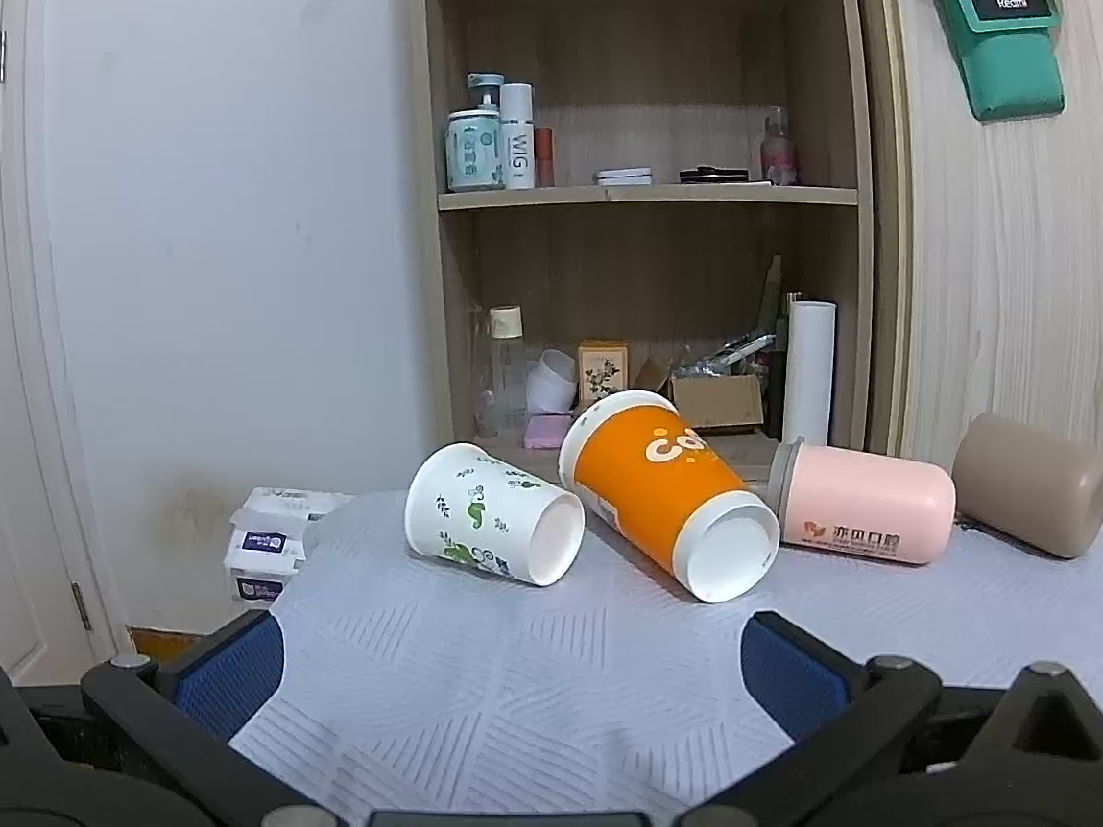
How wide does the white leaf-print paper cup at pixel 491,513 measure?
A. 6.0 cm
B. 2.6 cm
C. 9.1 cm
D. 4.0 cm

A

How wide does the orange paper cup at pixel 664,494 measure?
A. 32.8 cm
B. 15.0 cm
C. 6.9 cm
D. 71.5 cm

C

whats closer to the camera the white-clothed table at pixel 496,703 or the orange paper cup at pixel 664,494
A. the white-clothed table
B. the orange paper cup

A

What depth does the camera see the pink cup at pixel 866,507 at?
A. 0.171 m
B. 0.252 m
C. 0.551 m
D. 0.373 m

D

